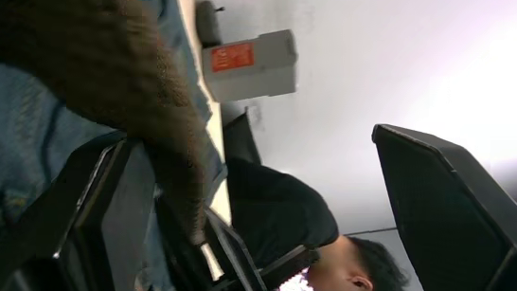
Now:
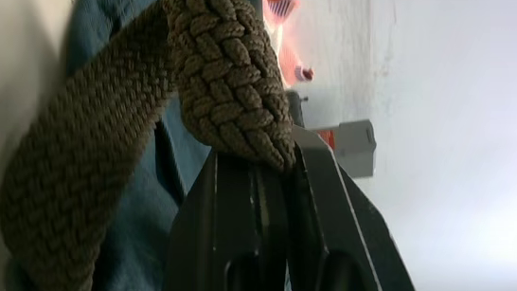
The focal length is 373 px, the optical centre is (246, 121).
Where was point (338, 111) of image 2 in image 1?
[258, 22]
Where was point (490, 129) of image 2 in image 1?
[411, 38]
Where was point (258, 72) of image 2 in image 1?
moved
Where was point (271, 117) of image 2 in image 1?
moved
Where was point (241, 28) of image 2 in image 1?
moved
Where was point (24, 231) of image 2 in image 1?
out of view
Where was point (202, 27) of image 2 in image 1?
moved
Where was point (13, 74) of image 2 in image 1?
out of view
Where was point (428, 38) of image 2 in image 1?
out of view
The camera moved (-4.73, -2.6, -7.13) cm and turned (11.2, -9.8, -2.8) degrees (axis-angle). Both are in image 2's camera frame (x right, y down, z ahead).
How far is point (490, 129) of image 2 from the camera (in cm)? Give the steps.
Same point in image 1: (411, 38)
Lens distortion: small
With the camera's turn undone = (411, 38) rotated by (-11.2, 9.8, 2.8) degrees = (492, 118)
Parallax in y = 118 - 129 = -11 px
Pixels from centre = 118 - 121 = -3 px
Depth = (focal length * move down - pixels from centre * move ahead) / parallax = (373 * (-2.6) - (-3) * (-7.13)) / (-11) = (-969.8 - 21.39) / (-11) = -991.19 / (-11) = 90.1 cm
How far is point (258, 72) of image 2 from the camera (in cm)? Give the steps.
Same point in image 1: it moved, so can't triangulate
Depth: about 7.3 cm
